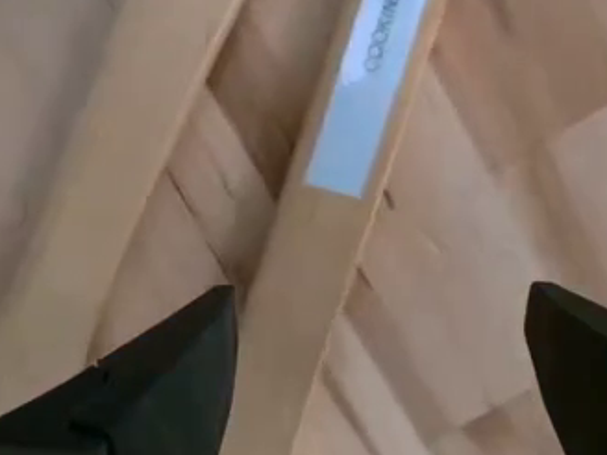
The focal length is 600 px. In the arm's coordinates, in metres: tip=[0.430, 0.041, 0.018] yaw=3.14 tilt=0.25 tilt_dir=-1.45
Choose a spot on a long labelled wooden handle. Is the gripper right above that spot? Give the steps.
Long labelled wooden handle: pixel (352, 148)
Spot straight below the gripper: (387, 268)
Gap right in the picture ≈ -0.007 m
Gap up in the picture ≈ 0.028 m
Picture right, in the arm's axes = (cos(yaw), sin(yaw)) = (cos(3.14), sin(3.14)) = (-1.000, 0.002)
Picture up, in the arm's axes = (-sin(yaw), cos(yaw)) = (-0.002, -1.000)
Move = gap right · picture right + gap up · picture up = -0.007 · (-1.000, 0.002) + 0.028 · (-0.002, -1.000) = (0.007, -0.028) m
Target = tip + move = (0.430, 0.041) + (0.007, -0.028) = (0.437, 0.013) m
Distance to move = √(0.007² + (-0.028)²) = 0.029 m
Lined up (within 0.02 m)? 0.029 ≥ 0.02, so no
